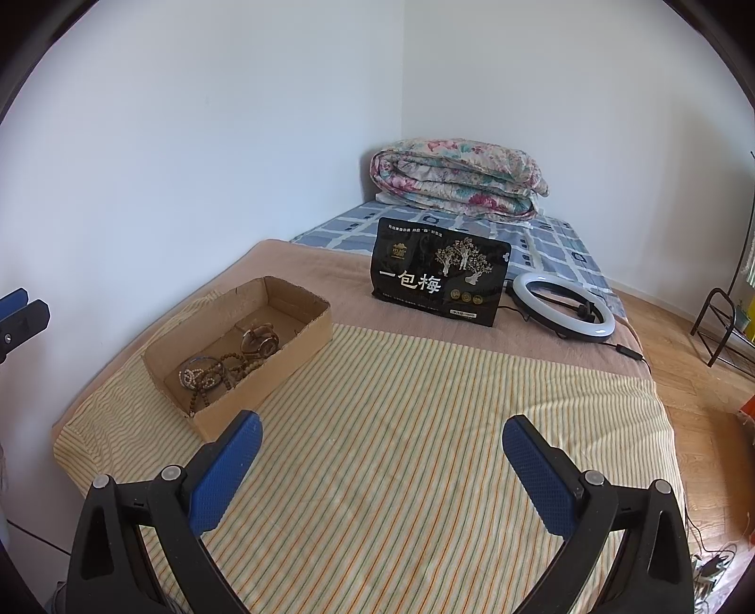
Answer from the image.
**Teleop here, how wide is the black snack bag located at (439, 286) so I can set the jaws?**
15.0cm

**Please give distance of the black snack bag located at (439, 286) from the shallow cardboard box located at (264, 392).**
32.7cm

**How far does the folded floral quilt located at (460, 177) sit from the wristwatch located at (260, 343)?**
102.3cm

**What's the distance from my viewpoint to the wristwatch located at (260, 343)?**
42.3cm

